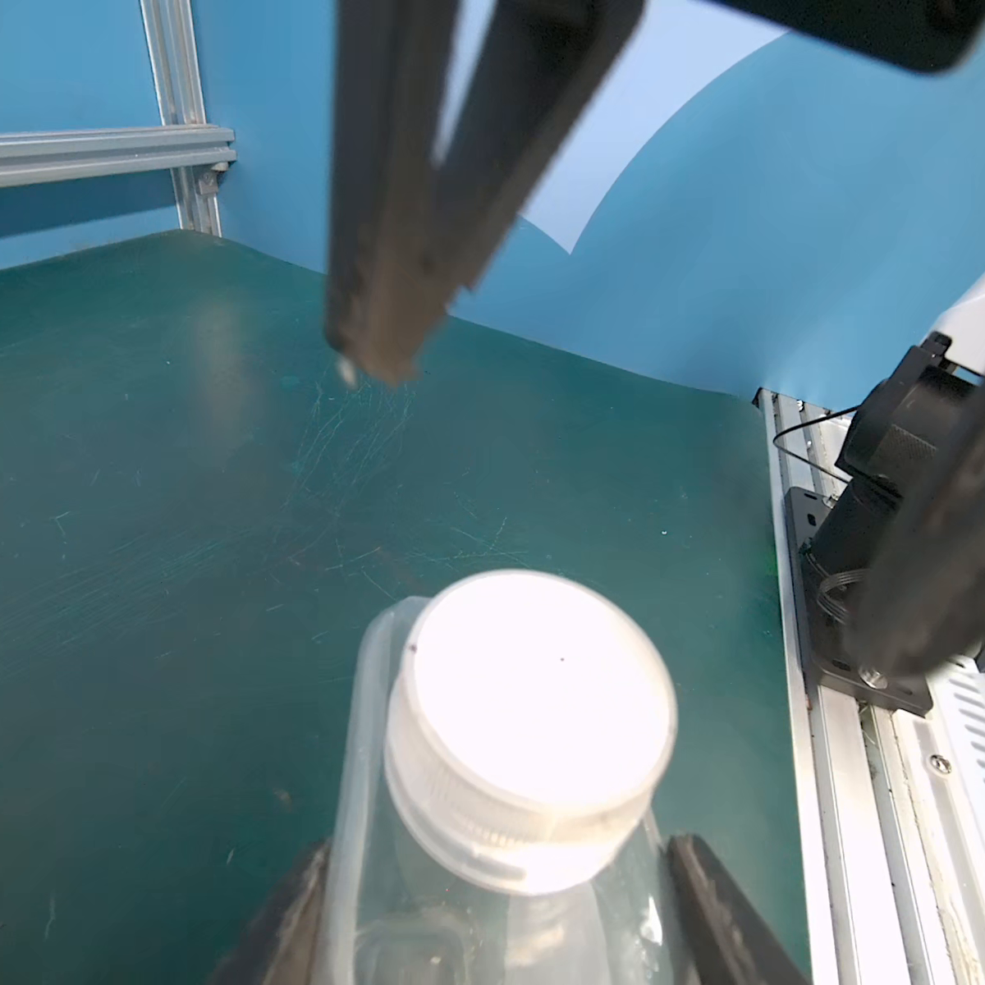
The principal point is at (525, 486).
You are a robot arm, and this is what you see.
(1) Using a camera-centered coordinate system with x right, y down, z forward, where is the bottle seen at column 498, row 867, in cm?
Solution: (-0.3, 4.1, 7.4)
